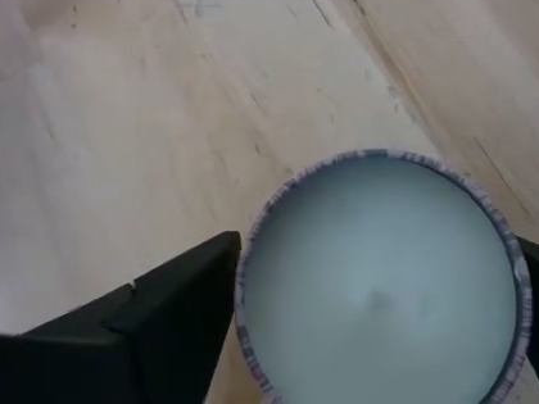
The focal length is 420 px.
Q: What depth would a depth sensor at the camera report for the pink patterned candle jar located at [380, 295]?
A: Approximately 8.4 centimetres.
